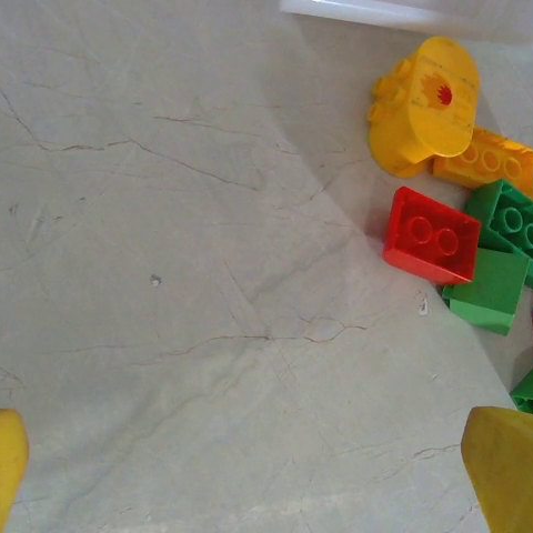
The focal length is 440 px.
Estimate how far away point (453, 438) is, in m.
0.218
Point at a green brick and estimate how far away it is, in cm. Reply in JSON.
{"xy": [516, 227], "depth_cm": 22.4}
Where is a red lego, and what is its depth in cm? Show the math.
Location: (432, 239)
Edge pixels: (418, 274), (446, 205)
Size in the image = sqrt((446 - 418)^2 + (274 - 205)^2) = 74 px
Real size: about 3.5 cm
Distance = focal length * real size / size in the image = 440 * 3.5 / 74 = 20.8 cm
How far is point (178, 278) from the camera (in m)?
0.183
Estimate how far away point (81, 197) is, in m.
0.175
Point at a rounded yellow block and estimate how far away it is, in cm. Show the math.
Location: (422, 111)
Edge pixels: (372, 153), (477, 70)
Size in the image = sqrt((477 - 372)^2 + (153 - 70)^2) = 134 px
Real size: about 6.4 cm
Distance = focal length * real size / size in the image = 440 * 6.4 / 134 = 21.0 cm
